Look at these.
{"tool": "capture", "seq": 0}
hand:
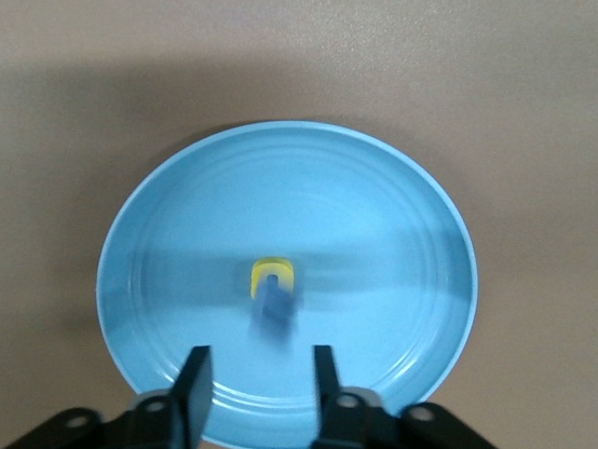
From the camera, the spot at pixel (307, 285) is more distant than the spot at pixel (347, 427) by 13cm.
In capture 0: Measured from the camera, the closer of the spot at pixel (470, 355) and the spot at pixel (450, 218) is the spot at pixel (450, 218).
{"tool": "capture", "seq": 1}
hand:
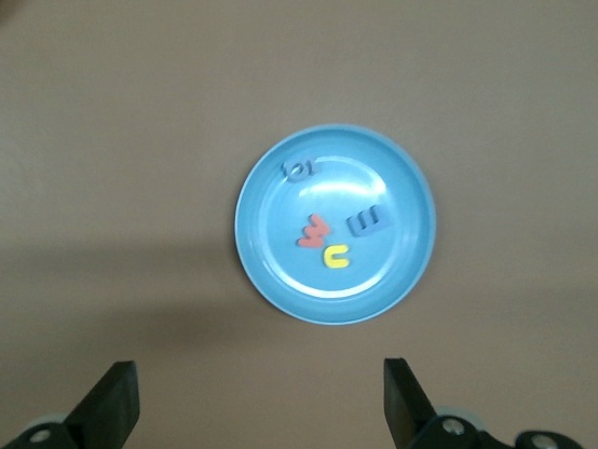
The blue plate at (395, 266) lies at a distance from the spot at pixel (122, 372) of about 33cm.
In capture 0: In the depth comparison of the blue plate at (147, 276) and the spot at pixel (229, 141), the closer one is the spot at pixel (229, 141).
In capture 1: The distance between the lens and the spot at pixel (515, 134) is 44cm.
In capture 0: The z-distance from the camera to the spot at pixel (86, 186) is 21cm.
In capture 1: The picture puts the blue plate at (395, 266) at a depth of 43cm.
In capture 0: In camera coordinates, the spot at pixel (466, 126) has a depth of 21cm.
